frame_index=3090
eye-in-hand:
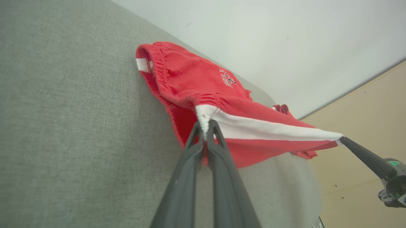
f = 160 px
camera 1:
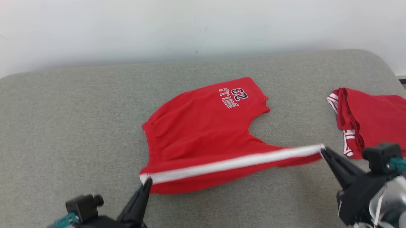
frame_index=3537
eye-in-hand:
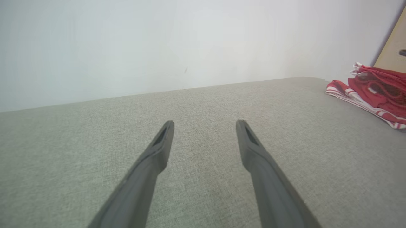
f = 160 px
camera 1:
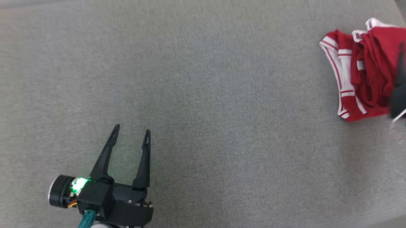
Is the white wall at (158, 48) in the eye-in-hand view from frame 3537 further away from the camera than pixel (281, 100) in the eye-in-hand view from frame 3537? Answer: Yes.
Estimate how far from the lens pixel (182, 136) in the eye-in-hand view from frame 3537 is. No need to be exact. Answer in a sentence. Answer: From where the picture was taken, pixel (182, 136) in the eye-in-hand view from frame 3537 is about 8 inches away.
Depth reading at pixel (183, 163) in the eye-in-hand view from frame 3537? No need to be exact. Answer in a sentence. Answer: In camera coordinates, pixel (183, 163) in the eye-in-hand view from frame 3537 has a depth of 6 inches.
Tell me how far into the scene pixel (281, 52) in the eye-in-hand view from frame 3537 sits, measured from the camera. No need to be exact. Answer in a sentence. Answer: The estimated depth of pixel (281, 52) in the eye-in-hand view from frame 3537 from the camera is 24 inches.
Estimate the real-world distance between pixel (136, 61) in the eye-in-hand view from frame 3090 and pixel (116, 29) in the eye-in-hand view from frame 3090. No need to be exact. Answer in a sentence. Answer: The distance separating pixel (136, 61) in the eye-in-hand view from frame 3090 and pixel (116, 29) in the eye-in-hand view from frame 3090 is roughly 3 inches.
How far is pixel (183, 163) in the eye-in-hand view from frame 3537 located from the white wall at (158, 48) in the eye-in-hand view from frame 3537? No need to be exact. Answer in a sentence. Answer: Between pixel (183, 163) in the eye-in-hand view from frame 3537 and the white wall at (158, 48) in the eye-in-hand view from frame 3537, the distance is 16 inches.
